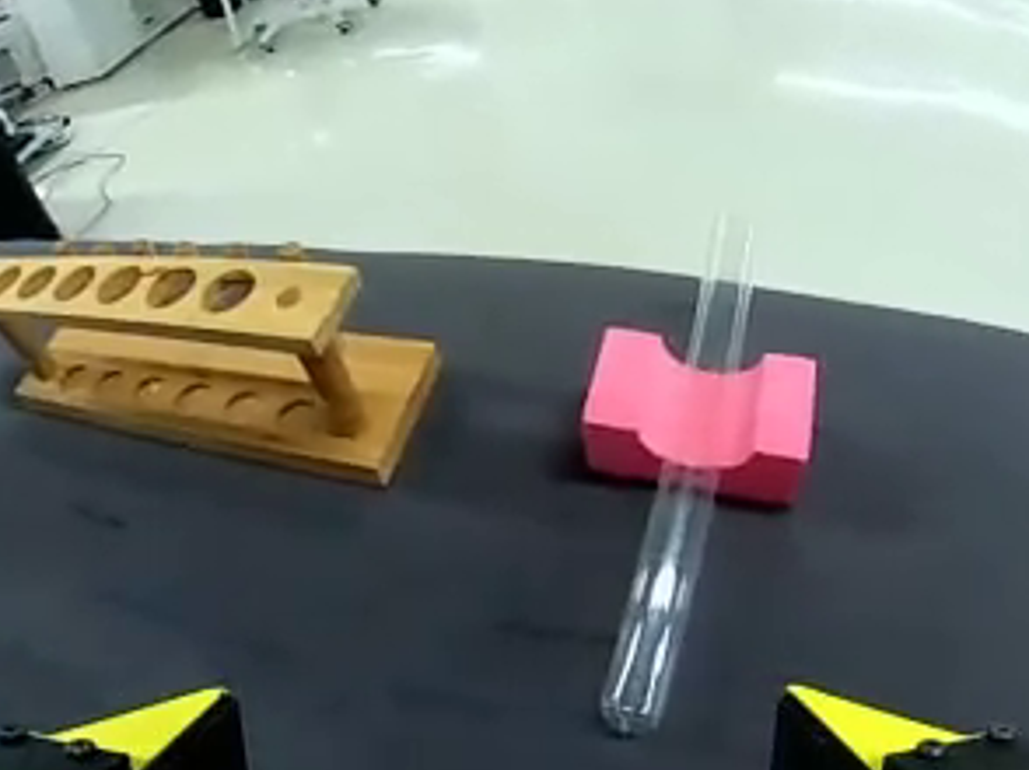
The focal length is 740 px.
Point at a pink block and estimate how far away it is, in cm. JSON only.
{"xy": [656, 414], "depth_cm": 26.0}
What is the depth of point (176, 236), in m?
1.838
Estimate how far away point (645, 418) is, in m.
0.257
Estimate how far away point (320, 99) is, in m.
2.239
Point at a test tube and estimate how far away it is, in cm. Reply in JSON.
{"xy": [670, 554], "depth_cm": 24.7}
